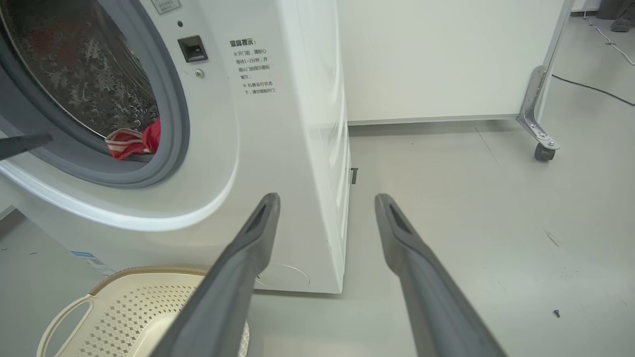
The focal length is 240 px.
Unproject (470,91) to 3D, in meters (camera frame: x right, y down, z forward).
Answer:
(0.484, -0.324, 0.764)

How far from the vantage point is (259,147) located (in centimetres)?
26.8

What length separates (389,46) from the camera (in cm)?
71.3

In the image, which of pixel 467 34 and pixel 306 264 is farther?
pixel 467 34

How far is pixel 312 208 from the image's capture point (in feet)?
1.07

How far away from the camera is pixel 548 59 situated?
2.196 feet

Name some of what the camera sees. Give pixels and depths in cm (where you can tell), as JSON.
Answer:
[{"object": "caster", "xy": [543, 150], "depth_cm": 70.1}, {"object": "dark cable", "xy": [590, 87]}]

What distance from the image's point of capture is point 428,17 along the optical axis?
0.65 m

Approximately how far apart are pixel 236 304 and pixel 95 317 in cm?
54.3

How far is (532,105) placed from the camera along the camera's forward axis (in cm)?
75.7

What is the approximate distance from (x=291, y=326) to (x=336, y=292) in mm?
110

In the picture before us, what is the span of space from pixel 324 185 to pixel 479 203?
527 mm

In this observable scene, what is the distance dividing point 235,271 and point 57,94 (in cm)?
56.2

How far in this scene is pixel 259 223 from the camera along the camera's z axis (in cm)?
9.2

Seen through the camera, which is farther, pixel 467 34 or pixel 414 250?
pixel 467 34

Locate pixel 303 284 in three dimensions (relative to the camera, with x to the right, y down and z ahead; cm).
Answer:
(-2.7, 17.4, 47.0)

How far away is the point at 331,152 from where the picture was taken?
40.6cm

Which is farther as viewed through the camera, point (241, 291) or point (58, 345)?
point (58, 345)
